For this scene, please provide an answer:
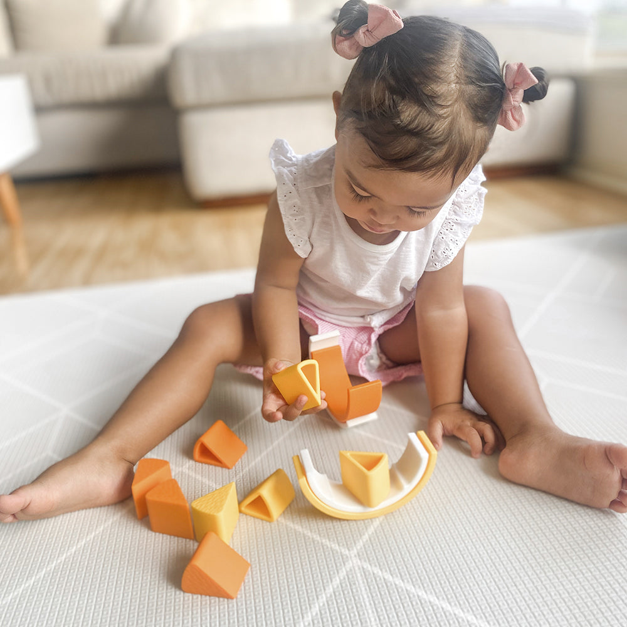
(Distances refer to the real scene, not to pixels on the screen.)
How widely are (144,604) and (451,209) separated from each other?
0.47m

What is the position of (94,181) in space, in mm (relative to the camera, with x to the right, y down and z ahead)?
(-869, -525, 2258)

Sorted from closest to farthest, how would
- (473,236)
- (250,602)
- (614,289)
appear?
1. (250,602)
2. (614,289)
3. (473,236)

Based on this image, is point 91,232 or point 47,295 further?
point 91,232

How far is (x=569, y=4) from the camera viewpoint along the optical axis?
2.22m

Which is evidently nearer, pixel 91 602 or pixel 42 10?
pixel 91 602

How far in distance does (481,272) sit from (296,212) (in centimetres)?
59

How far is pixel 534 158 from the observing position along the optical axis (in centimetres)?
183

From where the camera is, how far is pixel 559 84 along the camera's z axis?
5.73ft

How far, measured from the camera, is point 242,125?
1.59m

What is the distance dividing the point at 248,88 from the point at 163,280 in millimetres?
720

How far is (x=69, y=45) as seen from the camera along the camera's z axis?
2.24 m

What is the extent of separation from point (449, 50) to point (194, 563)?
1.44ft

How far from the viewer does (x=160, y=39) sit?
223cm

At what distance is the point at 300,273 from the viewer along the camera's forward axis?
68 centimetres

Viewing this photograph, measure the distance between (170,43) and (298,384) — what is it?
2.07 m

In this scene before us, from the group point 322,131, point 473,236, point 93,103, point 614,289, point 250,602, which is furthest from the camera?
point 93,103

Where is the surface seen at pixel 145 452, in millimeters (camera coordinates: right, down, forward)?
(-170, 140, 573)

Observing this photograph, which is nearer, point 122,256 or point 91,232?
point 122,256

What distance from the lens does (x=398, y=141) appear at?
44 cm

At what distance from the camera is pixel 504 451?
0.55 meters

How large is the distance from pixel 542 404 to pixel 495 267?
556 millimetres

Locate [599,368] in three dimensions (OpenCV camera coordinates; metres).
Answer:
(0.36, 0.07, 0.72)
